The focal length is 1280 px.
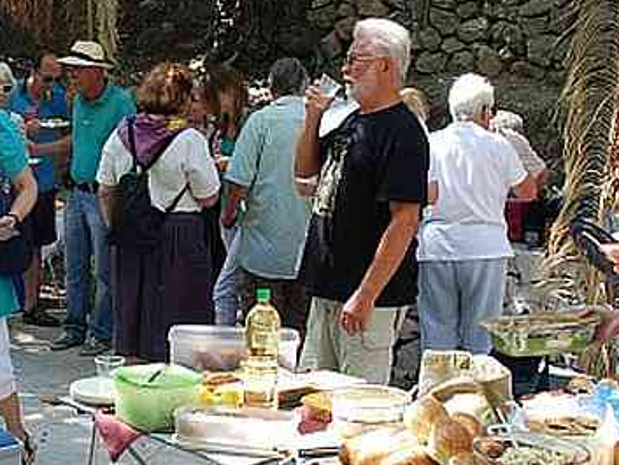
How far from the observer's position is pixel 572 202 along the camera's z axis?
5.62m

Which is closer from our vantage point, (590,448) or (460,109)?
(590,448)

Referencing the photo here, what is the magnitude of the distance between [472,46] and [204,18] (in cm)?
294

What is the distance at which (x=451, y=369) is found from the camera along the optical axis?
2749 mm

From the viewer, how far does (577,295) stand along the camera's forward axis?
564 centimetres

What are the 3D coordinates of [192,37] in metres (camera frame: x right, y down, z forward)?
(-1.18, -1.96, 12.84)

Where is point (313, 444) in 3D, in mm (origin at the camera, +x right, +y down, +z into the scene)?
(7, 442, 2663)

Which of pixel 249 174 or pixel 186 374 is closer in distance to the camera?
pixel 186 374

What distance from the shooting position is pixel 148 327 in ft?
16.8

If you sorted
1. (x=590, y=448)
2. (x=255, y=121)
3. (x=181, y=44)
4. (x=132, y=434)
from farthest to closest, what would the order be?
1. (x=181, y=44)
2. (x=255, y=121)
3. (x=132, y=434)
4. (x=590, y=448)

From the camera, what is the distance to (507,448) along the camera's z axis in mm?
2332

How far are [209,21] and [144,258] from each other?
8041mm

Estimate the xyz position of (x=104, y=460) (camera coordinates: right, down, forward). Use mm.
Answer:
(-762, 847, 4714)

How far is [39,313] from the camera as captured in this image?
7150 mm

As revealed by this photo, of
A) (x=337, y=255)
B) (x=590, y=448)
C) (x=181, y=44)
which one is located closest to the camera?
(x=590, y=448)

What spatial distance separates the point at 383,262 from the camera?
143 inches

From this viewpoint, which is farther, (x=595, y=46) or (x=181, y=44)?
(x=181, y=44)

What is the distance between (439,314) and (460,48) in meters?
6.71

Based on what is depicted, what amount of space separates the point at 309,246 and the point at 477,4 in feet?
25.9

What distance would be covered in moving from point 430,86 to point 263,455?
863 centimetres

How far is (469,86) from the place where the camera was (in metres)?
5.24

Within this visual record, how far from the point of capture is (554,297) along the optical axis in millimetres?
5749

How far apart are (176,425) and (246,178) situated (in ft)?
7.74
